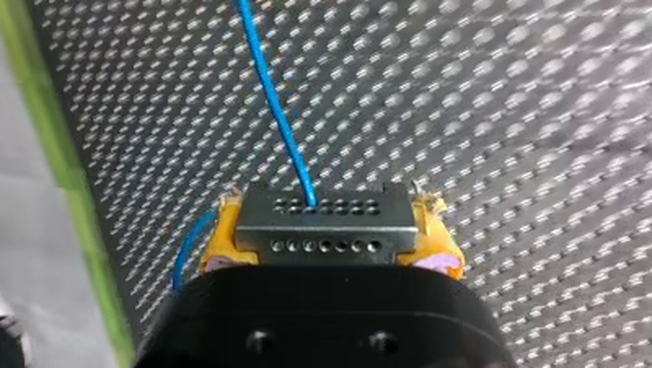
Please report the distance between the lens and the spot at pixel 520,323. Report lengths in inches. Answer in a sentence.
From the viewpoint of this photo, the spot at pixel 520,323 is 15.2 in away.
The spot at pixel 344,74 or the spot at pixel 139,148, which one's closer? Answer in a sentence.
In the comparison between the spot at pixel 139,148 and the spot at pixel 344,74, the closer to the camera is the spot at pixel 344,74.
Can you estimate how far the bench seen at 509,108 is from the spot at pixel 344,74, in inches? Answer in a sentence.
The straight-line distance between the spot at pixel 344,74 and the bench seen at 509,108 is 4.7 in.
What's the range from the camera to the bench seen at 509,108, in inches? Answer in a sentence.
The picture puts the bench seen at 509,108 at a depth of 12.9 in.
